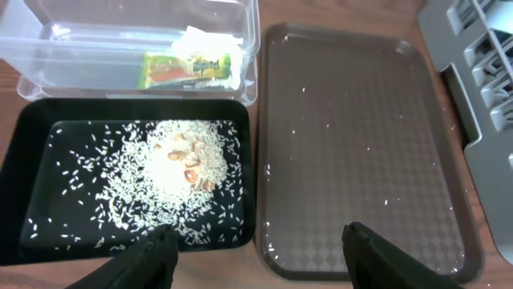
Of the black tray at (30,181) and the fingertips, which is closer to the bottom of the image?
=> the fingertips
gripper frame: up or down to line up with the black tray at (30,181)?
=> down
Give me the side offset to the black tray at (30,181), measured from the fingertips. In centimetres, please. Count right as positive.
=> -26.7
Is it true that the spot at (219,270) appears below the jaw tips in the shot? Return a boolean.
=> true
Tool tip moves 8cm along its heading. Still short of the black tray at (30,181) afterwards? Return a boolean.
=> true
